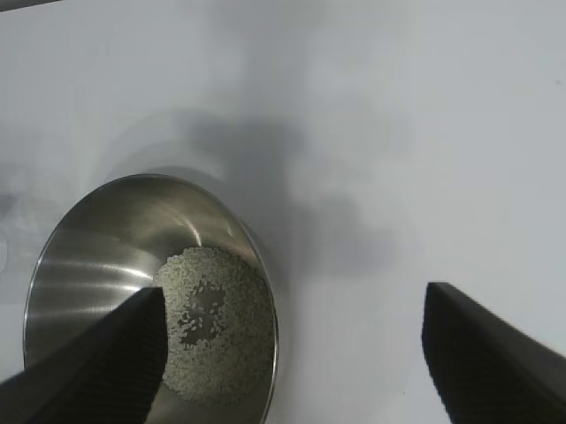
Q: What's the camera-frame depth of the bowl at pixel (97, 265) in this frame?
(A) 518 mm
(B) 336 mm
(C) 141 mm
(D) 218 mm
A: B
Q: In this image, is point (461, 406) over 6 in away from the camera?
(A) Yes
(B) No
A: B
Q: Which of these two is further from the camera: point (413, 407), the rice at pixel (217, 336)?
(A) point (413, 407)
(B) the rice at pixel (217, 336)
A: B
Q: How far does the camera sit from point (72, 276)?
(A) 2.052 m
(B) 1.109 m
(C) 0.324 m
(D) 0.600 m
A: C
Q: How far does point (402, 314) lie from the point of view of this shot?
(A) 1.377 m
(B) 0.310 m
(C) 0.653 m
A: B
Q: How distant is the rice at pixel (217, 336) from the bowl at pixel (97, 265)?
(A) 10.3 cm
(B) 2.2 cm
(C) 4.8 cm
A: A
